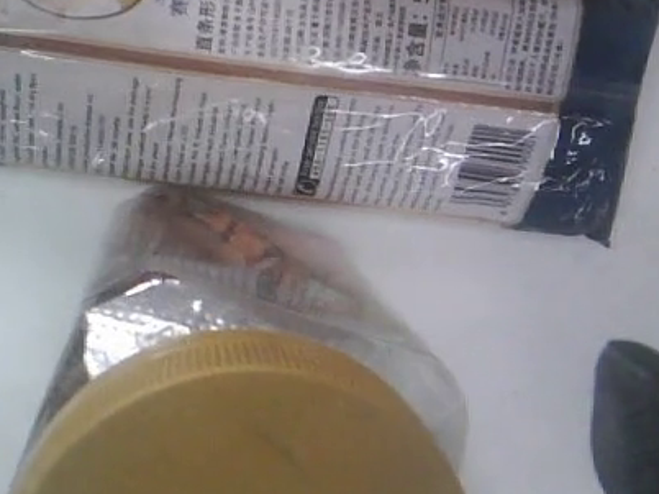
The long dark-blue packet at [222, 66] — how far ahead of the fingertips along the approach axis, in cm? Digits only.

16.6

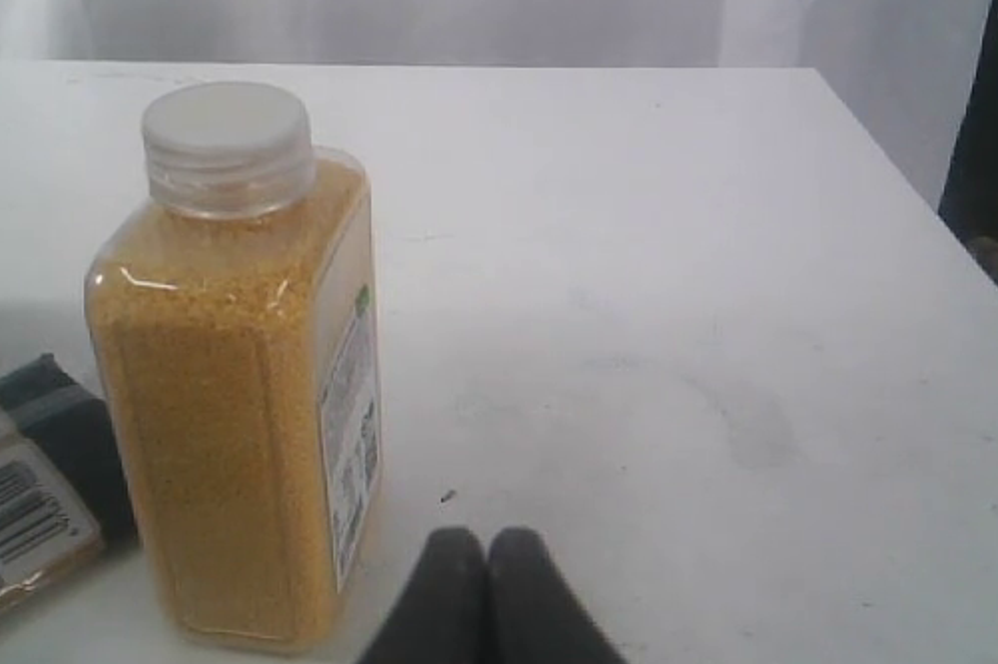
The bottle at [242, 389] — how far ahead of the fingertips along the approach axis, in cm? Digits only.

12.2

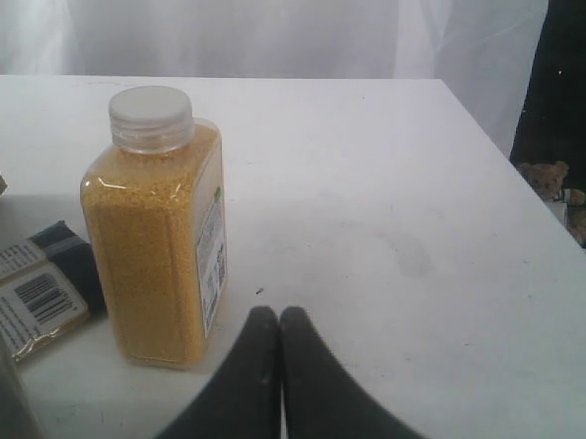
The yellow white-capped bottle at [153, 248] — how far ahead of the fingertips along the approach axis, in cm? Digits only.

12.4

